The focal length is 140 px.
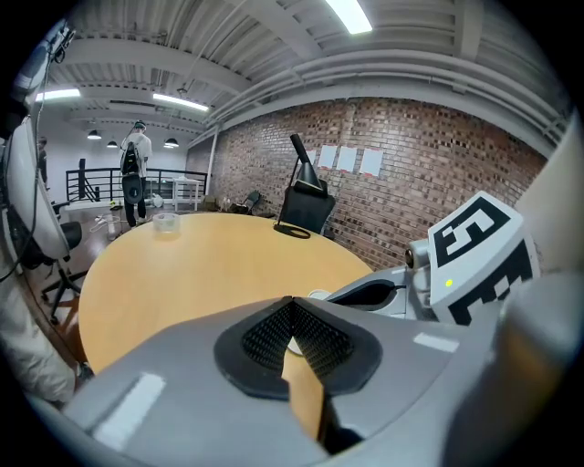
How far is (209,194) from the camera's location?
4233mm

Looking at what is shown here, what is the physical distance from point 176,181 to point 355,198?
3.920 m

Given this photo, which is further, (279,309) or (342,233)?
(342,233)

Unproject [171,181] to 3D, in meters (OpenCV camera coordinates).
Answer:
(-3.415, -1.399, 3.044)

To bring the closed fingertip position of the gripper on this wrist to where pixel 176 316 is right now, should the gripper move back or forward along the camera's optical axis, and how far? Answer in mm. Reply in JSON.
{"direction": "forward", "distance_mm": 70}

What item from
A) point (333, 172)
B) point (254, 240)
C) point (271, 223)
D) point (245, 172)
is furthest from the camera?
point (245, 172)

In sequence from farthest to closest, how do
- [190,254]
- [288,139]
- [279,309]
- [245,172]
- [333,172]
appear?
[245,172] → [288,139] → [333,172] → [190,254] → [279,309]

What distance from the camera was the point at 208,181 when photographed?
405.0cm

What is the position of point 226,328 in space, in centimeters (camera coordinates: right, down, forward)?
(-3.6, 5.4, 6.2)

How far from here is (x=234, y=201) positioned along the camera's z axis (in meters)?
3.199

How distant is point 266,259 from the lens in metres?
0.453

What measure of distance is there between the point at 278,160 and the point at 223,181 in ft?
7.047

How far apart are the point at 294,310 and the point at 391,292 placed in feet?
0.354

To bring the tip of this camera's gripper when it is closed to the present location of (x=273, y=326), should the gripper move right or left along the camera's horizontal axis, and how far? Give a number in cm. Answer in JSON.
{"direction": "left", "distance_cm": 2.0}

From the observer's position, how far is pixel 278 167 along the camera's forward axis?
2214 mm

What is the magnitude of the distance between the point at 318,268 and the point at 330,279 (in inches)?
2.52

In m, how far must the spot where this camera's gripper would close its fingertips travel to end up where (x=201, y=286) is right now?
0.274

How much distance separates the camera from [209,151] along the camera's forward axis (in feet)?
12.752

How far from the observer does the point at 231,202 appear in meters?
3.294

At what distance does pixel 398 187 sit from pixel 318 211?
2.968ft

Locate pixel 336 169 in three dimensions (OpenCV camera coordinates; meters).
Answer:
(0.561, -0.781, 1.601)

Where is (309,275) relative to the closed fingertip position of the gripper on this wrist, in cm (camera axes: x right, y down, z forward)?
(4.9, 8.6, 30.5)

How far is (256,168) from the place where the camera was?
257.9 cm

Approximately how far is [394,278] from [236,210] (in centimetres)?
259.2

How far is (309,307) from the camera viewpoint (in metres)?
0.090

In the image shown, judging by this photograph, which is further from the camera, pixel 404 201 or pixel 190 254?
pixel 404 201

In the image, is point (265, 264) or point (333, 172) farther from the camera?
point (333, 172)
